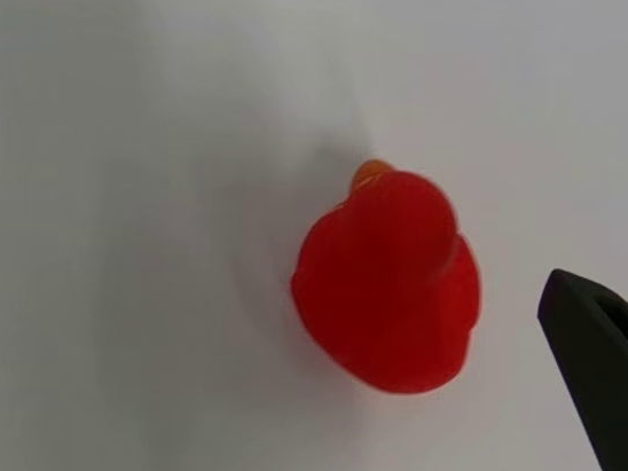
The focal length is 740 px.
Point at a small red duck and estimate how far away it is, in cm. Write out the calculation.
Location: (385, 290)
Opposite edges: (317, 219), (470, 343)
Size in pixels = sqrt((470 - 317)^2 + (343 - 219)^2) = 197 px
Physical size: about 4.7 cm
Depth = focal length * physical size / size in pixels = 740 * 4.7 / 197 = 17.7 cm
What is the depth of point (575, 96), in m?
0.215
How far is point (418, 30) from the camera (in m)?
0.216
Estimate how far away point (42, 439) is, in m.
0.185
